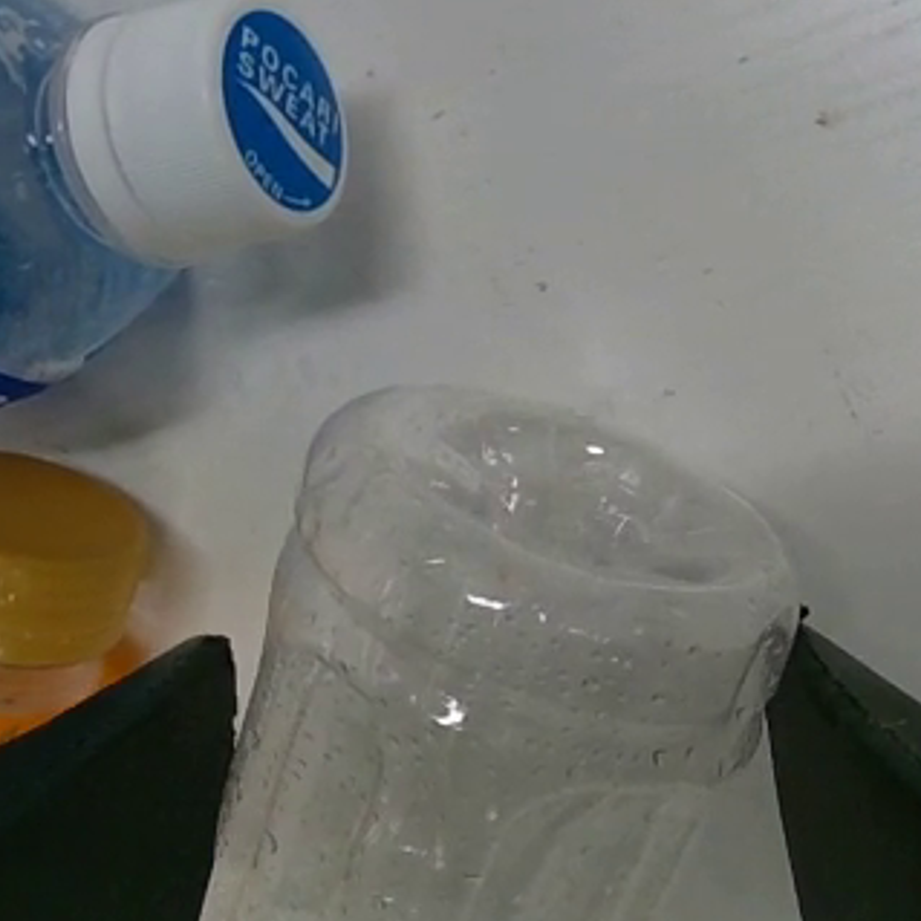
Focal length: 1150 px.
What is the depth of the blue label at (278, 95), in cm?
13.3
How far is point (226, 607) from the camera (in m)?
0.202
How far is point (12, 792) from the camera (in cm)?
9.3
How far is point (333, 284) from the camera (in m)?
0.180
